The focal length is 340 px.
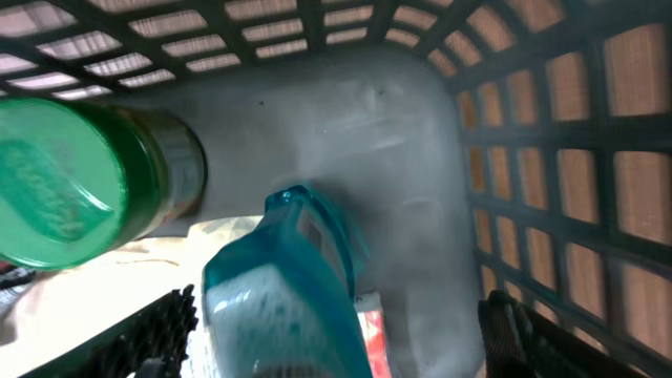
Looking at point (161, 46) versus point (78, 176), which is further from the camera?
point (161, 46)

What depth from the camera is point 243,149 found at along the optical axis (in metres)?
0.21

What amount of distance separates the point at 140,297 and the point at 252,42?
0.16m

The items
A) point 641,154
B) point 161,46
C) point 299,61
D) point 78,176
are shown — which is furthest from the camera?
point 299,61

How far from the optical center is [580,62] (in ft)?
0.33

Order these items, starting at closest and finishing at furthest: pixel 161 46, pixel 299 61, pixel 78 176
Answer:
1. pixel 78 176
2. pixel 161 46
3. pixel 299 61

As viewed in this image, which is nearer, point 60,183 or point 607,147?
point 607,147

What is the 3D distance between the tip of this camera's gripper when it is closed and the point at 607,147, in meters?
0.09

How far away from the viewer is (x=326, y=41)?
0.588ft

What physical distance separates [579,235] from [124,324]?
0.14m

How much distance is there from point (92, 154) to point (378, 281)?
168 mm

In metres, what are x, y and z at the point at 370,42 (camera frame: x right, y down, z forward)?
(0.019, -0.084, 0.193)

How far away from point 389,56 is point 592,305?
0.16 meters

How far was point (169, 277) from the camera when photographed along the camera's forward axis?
20.2 centimetres

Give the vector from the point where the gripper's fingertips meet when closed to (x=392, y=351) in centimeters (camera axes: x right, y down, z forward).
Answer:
(3.7, 7.1, 12.5)

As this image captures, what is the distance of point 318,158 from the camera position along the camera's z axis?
21.1 centimetres

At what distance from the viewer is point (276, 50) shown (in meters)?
0.18

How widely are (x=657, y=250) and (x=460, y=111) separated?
0.370 feet

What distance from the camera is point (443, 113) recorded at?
0.20 meters

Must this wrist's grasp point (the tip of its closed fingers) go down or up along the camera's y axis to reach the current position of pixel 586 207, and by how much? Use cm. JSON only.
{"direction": "up", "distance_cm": 2.8}

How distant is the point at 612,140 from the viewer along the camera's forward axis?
9.8 cm

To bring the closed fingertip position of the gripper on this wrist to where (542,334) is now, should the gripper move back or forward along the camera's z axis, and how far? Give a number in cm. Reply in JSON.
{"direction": "back", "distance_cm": 2.7}

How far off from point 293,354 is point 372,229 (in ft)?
0.47

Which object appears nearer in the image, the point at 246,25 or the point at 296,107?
the point at 246,25

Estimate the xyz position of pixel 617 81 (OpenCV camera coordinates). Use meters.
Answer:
(0.076, -0.030, 0.092)

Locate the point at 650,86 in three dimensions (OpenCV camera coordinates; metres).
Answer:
(0.078, -0.026, 0.084)

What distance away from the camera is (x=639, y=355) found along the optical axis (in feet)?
0.34
